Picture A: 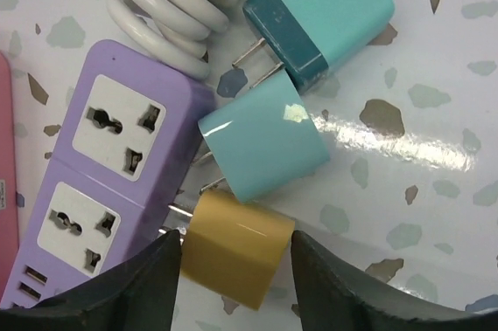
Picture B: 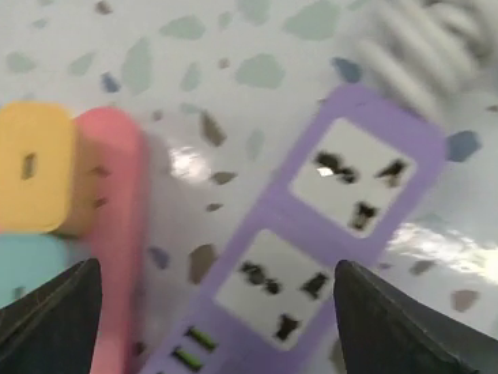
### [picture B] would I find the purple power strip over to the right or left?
right

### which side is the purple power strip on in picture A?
left

